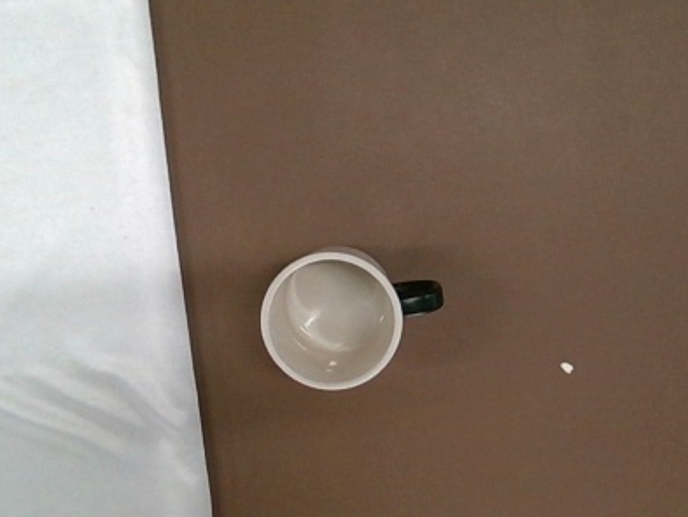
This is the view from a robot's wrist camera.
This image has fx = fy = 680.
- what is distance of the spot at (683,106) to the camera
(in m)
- 0.504 metres
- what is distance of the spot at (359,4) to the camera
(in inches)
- 20.1 inches
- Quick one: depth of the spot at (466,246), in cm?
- 52.6 centimetres
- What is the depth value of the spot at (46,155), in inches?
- 21.2 inches
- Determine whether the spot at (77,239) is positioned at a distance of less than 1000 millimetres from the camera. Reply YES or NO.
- YES
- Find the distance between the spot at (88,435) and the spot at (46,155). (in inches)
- 8.9 inches
